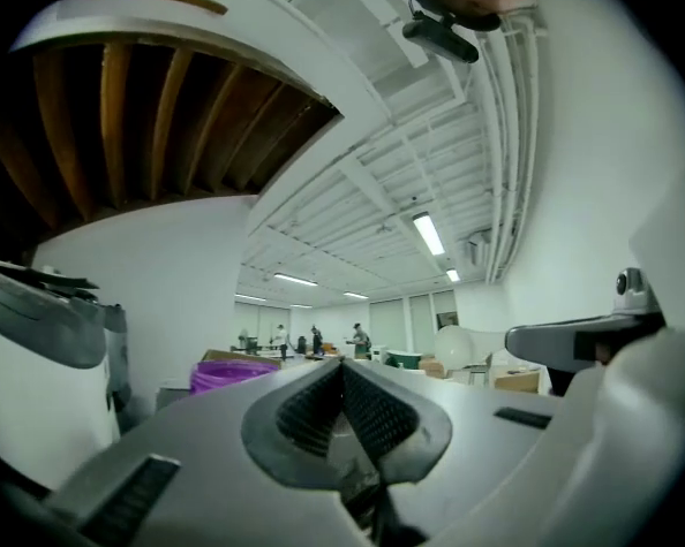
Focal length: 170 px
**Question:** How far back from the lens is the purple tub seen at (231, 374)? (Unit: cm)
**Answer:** 30.2cm

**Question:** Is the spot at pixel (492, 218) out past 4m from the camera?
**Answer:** No

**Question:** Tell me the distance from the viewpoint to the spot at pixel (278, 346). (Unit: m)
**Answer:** 5.414m

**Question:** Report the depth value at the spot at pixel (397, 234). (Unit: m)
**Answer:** 2.766m

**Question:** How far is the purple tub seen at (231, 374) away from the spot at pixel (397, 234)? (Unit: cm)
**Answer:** 285.0cm

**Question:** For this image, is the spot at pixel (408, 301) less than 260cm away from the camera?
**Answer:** No

